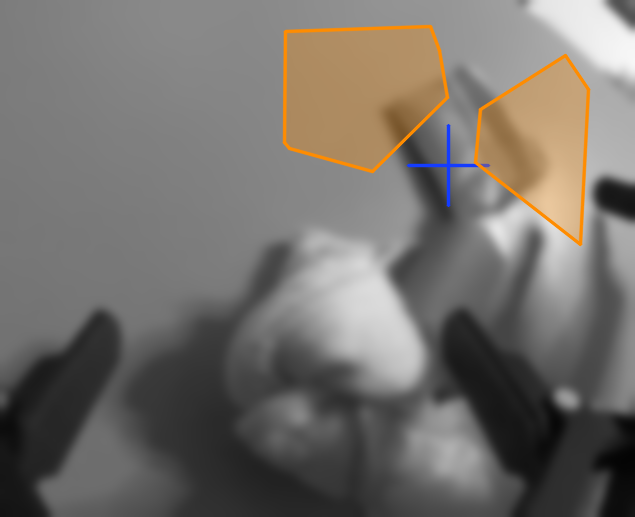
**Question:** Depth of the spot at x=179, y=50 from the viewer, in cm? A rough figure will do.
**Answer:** 17

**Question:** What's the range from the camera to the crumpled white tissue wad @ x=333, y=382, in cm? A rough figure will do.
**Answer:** 10

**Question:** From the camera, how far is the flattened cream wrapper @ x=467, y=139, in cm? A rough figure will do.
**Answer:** 17

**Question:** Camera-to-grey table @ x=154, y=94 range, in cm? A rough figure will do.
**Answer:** 16

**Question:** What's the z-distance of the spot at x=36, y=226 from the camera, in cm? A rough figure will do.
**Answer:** 13

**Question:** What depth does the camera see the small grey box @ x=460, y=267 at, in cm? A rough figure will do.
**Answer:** 14

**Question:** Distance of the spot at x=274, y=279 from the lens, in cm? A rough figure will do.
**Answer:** 15

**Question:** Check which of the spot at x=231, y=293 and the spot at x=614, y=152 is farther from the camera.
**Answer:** spot at x=614, y=152

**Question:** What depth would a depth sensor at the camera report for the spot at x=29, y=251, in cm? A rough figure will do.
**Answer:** 13

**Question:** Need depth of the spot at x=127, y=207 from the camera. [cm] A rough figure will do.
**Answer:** 15

